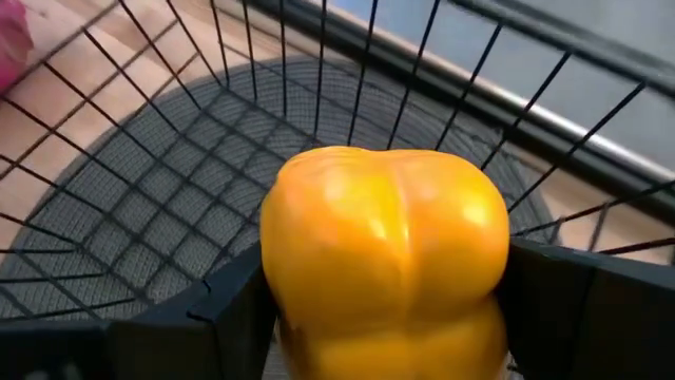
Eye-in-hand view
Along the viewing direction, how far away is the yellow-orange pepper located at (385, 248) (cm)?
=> Around 7.1 cm
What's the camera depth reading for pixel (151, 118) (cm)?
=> Around 26.8 cm
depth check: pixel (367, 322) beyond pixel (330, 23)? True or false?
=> False
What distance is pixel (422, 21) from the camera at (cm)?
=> Around 30.5 cm
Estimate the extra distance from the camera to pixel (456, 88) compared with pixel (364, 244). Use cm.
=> Around 19.4 cm
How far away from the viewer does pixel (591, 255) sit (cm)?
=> Around 7.6 cm
